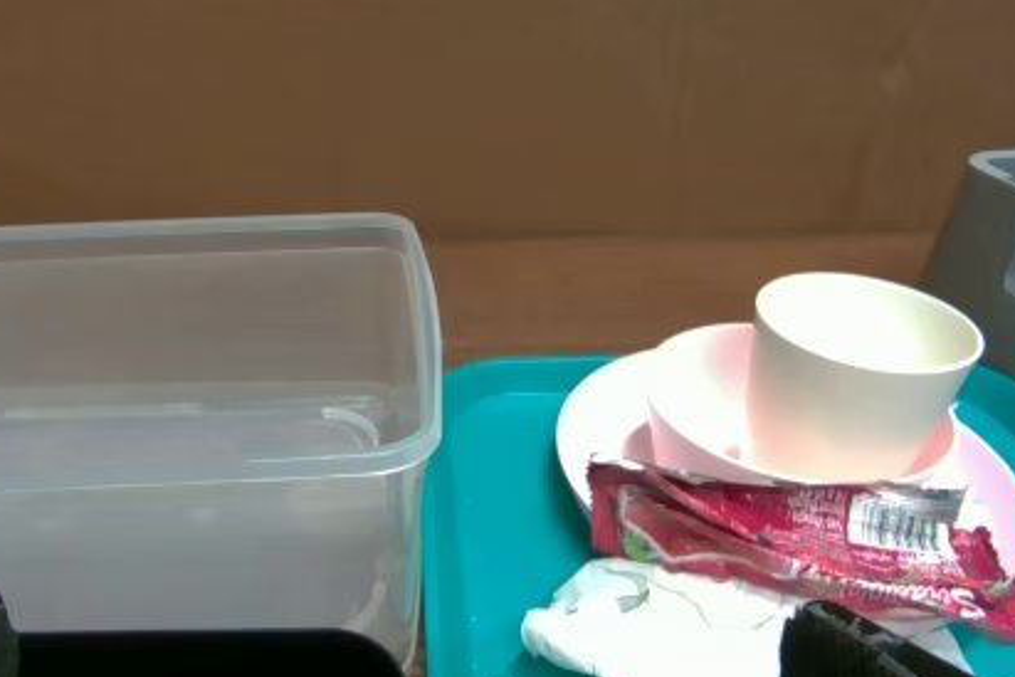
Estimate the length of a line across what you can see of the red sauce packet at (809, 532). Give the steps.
Actual span ≈ 13.5 cm
Endpoints: (594, 492), (1002, 569)
Apparent span = √((1002 - 594)² + (569 - 492)²) = 415 px
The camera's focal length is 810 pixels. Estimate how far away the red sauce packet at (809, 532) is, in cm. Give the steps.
Depth = focal length · actual span / apparent span = 810 · 13.5 / 415 = 26.3 cm
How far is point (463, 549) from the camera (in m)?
0.330
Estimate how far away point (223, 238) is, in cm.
36.9
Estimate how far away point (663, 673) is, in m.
0.241
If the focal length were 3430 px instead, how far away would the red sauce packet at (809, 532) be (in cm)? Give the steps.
Depth = focal length · actual span / apparent span = 3430 · 13.5 / 415 = 111.6 cm
